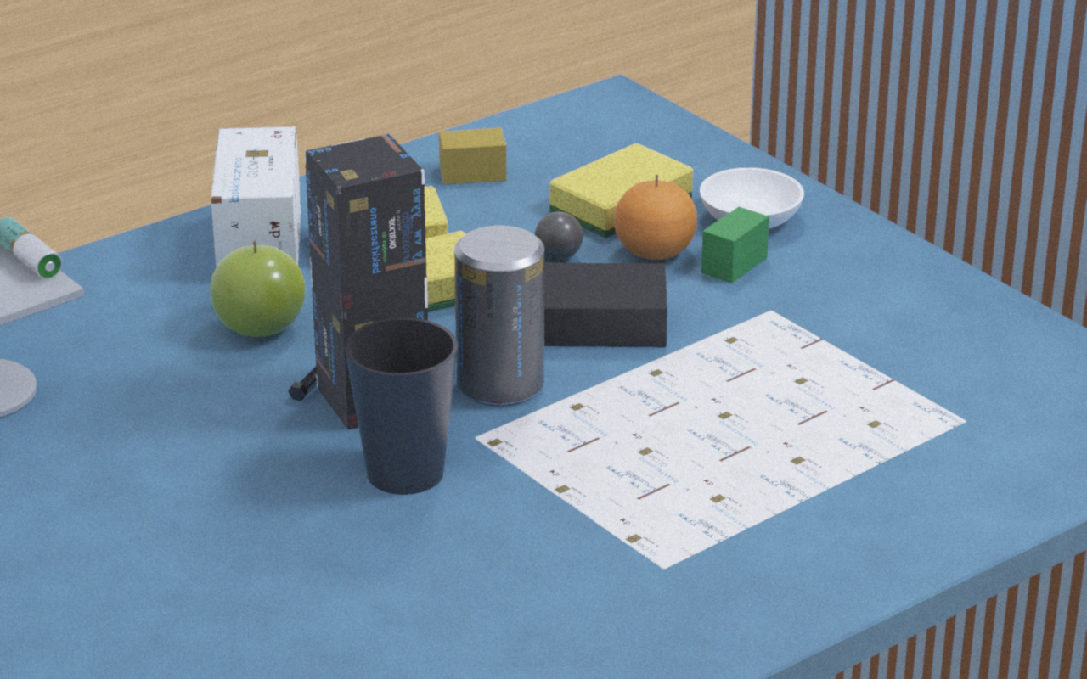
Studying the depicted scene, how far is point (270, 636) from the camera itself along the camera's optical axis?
5.444 ft

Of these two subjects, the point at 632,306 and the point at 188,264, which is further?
the point at 188,264

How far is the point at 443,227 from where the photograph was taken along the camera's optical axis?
208.4 cm

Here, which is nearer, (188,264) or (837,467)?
(837,467)

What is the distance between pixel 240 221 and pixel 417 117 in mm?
2178

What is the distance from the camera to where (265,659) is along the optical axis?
163.8 centimetres

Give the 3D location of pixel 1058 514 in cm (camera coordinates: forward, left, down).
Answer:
(178.0, -35.9, 12.2)

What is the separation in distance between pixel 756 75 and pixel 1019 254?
1.207ft

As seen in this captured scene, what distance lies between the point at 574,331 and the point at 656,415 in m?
0.116

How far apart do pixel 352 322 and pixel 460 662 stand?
30.4cm

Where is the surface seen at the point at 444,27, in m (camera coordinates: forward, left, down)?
(4.508, 0.175, -0.552)

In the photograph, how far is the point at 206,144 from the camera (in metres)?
4.106

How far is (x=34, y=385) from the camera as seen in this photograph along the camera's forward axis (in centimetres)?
191.4

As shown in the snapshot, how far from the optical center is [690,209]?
207.3 cm

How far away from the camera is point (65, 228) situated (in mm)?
3860

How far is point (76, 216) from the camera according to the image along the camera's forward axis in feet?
12.772

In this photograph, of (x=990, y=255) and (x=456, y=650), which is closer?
(x=456, y=650)
